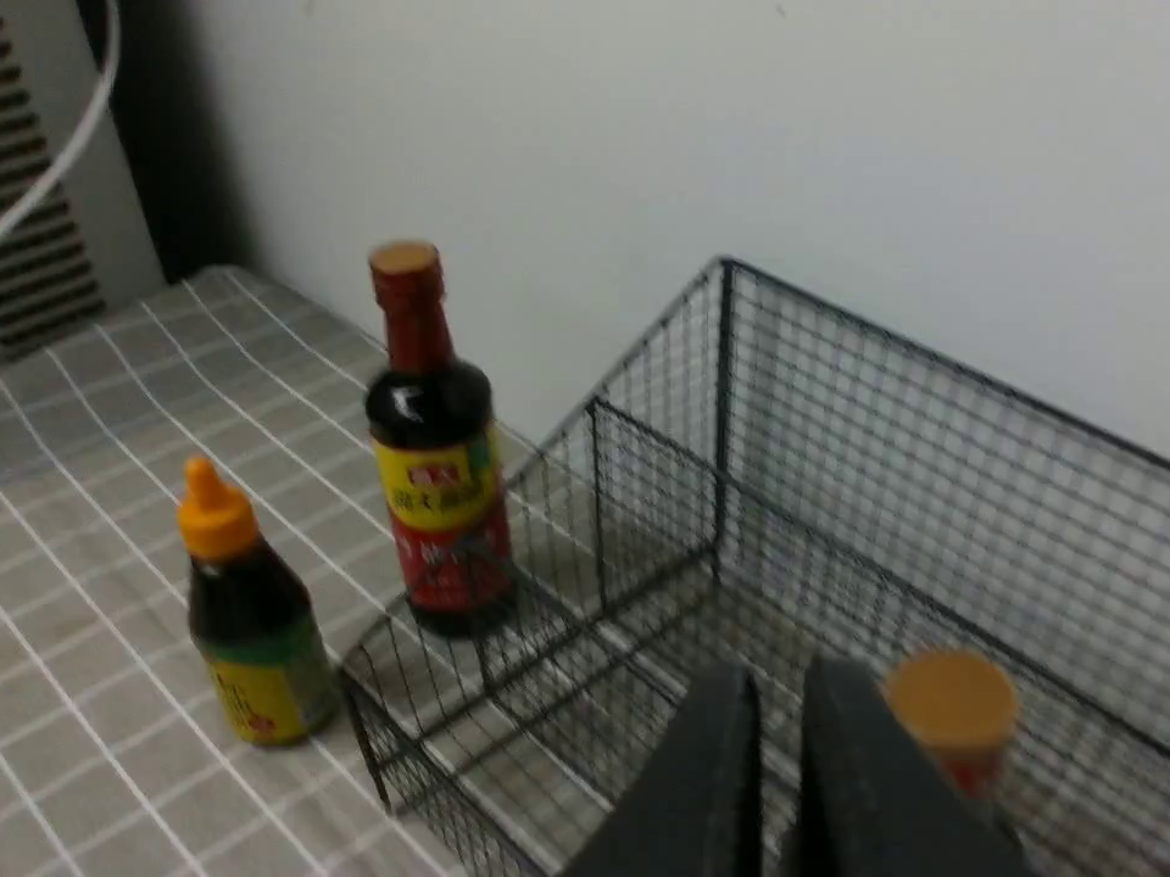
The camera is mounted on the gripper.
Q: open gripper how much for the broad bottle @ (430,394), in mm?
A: 55 mm
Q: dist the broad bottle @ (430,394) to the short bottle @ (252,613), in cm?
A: 12.6 cm
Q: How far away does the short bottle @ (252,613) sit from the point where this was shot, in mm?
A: 496 mm
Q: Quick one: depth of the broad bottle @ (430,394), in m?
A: 0.519 m
